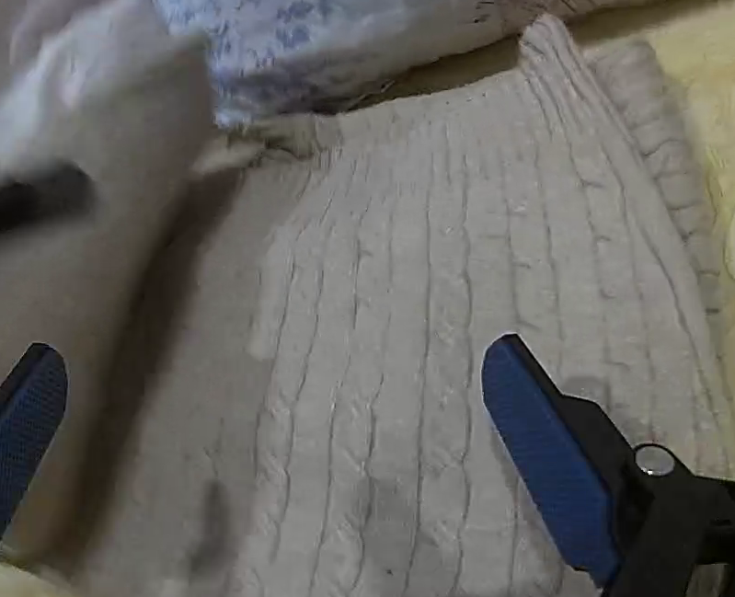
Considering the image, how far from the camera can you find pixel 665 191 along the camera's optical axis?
155 millimetres

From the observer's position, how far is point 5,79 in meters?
0.306

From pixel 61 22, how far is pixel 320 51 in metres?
0.184

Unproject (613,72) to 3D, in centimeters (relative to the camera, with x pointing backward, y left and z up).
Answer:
(-18.4, -9.4, 7.8)

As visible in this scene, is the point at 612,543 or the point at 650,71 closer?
the point at 612,543

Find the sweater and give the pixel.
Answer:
[462,284]

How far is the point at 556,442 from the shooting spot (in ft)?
0.291

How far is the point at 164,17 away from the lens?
273 mm

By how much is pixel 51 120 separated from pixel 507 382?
332 millimetres

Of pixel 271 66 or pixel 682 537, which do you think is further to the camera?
pixel 271 66

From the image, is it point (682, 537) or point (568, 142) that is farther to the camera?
point (568, 142)

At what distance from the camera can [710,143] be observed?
16.9cm

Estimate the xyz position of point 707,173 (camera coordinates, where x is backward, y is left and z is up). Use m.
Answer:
(-0.165, -0.117, 0.036)

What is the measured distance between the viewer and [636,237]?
147 mm

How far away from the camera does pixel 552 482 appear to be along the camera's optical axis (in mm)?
89

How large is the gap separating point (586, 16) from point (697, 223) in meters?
0.131

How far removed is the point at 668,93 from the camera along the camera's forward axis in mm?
176

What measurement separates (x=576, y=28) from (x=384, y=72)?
9.5cm
